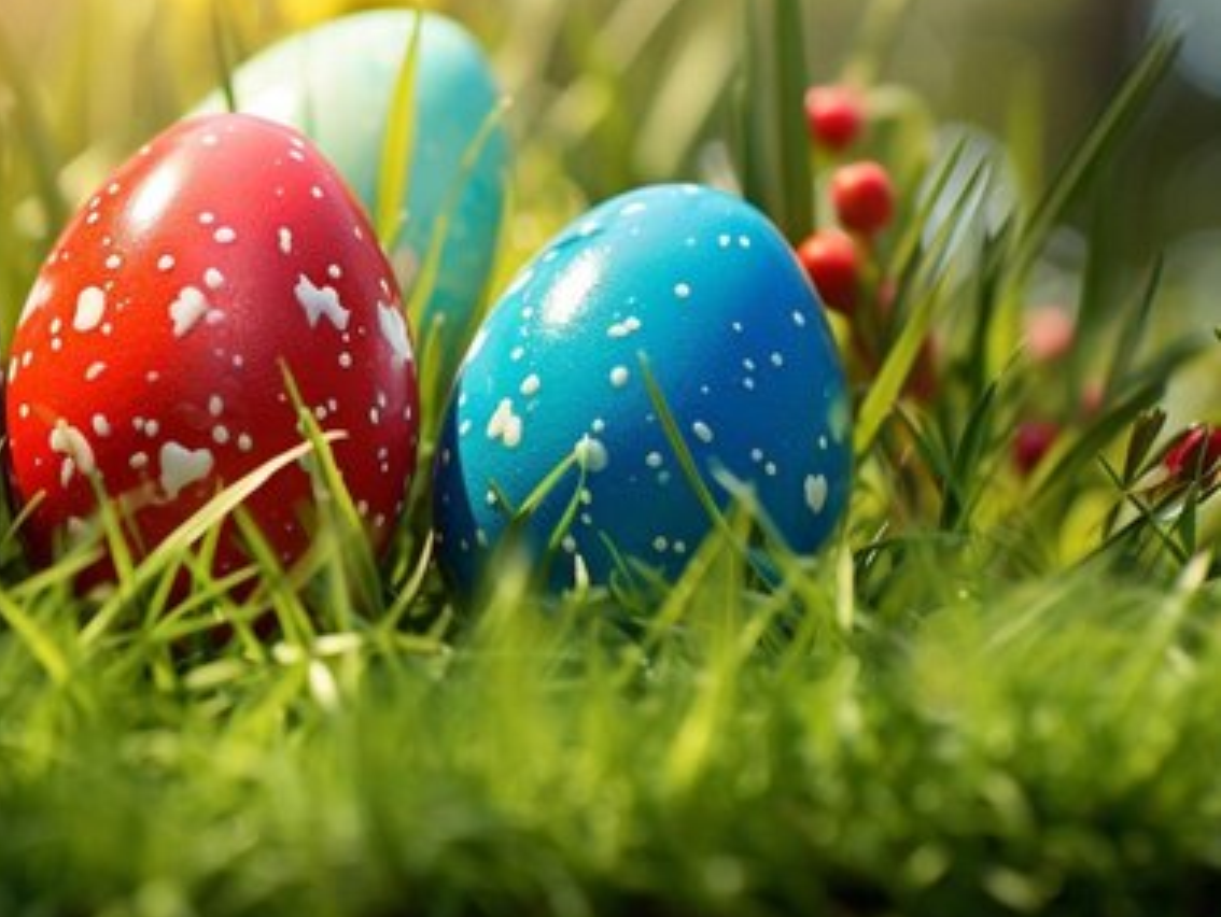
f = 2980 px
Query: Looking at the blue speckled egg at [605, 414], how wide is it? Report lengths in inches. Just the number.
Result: 1.7
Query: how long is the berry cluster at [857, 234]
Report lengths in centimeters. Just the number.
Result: 4.0
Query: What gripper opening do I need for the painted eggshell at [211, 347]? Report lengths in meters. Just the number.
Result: 0.046
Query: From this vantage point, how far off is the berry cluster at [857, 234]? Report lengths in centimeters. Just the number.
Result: 38.0
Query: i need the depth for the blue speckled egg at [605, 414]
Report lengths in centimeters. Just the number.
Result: 32.2
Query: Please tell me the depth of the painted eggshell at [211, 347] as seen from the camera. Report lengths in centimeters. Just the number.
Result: 31.7
